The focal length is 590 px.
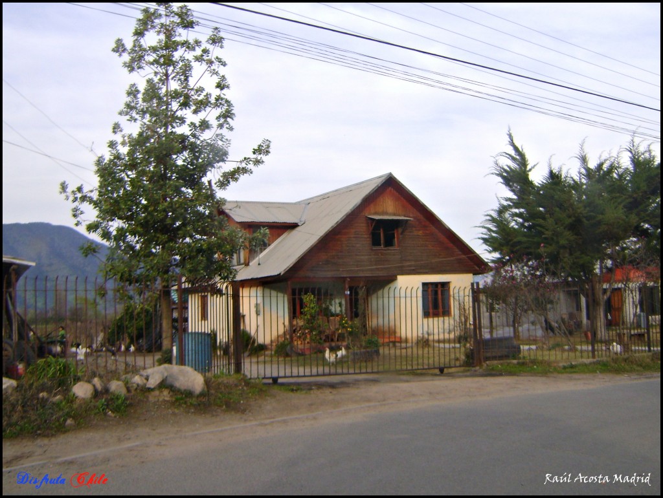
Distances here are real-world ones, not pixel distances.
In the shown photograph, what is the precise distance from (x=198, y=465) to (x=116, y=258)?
6.33m

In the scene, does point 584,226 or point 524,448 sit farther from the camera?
point 584,226

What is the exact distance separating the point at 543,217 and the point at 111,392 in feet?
59.4

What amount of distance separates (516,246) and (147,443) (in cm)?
1876

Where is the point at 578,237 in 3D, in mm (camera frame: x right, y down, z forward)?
(8988, -436, 21344)

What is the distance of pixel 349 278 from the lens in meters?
22.8

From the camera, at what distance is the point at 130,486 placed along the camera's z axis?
220 inches

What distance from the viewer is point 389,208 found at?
79.7 ft

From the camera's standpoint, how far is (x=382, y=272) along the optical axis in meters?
23.6

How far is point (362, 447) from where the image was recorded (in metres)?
6.74

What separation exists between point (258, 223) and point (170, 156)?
1274cm

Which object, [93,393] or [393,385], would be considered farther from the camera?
[393,385]

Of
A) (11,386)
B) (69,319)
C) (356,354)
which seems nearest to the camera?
(11,386)

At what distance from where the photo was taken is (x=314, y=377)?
40.3ft

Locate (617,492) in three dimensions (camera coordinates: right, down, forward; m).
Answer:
(2.61, 2.22, 5.35)

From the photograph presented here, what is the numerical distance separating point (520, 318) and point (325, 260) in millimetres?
7615

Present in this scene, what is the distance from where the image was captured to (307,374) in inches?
493

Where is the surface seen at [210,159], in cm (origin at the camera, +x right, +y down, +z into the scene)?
(-235, -175, 1144)

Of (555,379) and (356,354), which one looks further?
(356,354)

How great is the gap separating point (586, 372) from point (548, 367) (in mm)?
828

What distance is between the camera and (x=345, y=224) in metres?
23.0

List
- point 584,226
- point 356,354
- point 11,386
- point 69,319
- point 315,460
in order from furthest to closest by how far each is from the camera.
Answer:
point 584,226, point 356,354, point 69,319, point 11,386, point 315,460

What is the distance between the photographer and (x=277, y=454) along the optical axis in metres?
6.48
